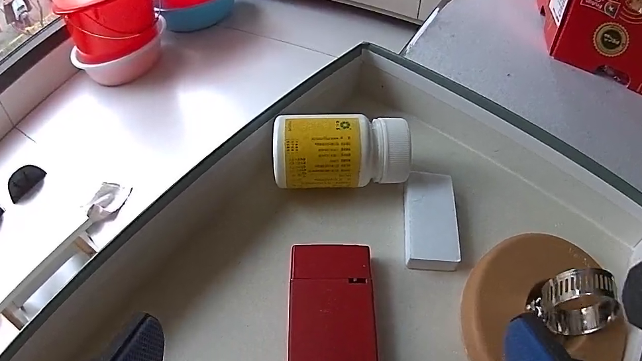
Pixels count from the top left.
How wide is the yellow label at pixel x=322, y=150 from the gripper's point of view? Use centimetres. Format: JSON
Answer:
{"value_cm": 3.3}
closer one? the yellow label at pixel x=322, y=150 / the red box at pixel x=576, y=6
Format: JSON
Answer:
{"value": "yellow label"}
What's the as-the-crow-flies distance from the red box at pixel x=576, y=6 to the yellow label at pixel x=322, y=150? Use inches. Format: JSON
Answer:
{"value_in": 10.4}
